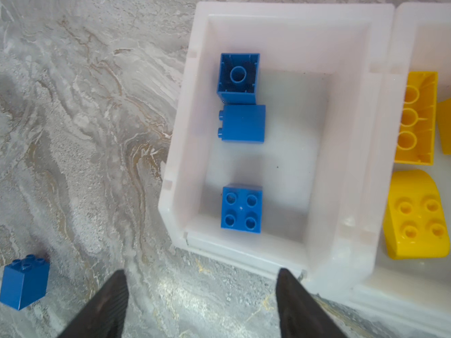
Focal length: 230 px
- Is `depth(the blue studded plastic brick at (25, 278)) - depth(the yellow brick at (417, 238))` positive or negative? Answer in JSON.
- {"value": "positive"}
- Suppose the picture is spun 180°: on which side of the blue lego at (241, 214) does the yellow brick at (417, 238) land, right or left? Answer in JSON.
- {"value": "left"}
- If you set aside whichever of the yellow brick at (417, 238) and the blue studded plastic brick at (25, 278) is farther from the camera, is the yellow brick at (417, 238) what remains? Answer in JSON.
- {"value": "yes"}
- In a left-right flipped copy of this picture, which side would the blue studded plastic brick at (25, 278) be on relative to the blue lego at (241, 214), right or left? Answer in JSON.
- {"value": "right"}
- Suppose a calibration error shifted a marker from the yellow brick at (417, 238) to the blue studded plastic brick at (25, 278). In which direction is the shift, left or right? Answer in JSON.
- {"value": "left"}
